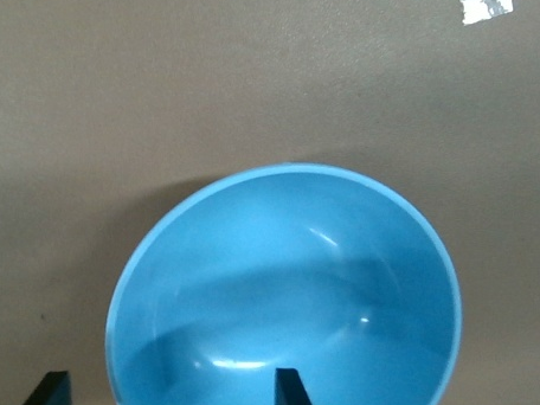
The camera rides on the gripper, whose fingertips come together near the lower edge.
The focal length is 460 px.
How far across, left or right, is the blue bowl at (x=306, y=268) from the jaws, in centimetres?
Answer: right by 5.8
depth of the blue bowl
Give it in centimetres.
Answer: 21.4
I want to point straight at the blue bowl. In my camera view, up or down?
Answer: up
